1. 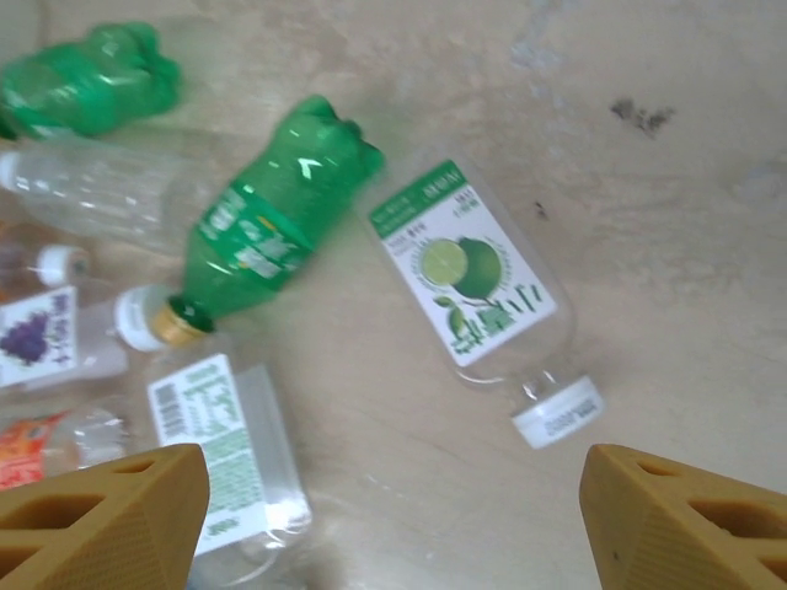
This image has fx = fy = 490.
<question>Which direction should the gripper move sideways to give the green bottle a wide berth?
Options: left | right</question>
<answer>right</answer>
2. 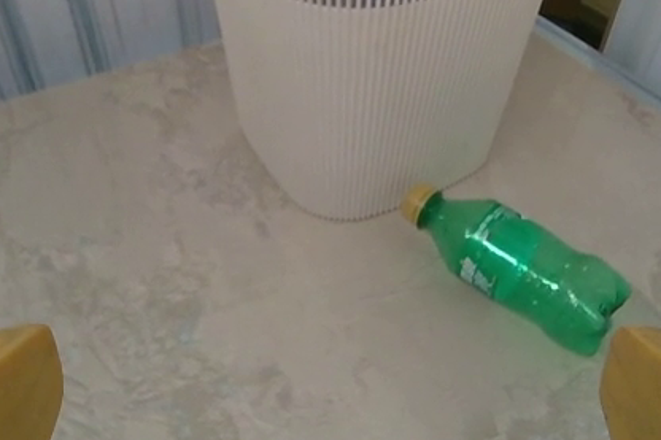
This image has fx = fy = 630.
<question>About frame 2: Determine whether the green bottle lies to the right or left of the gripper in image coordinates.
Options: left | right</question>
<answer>right</answer>
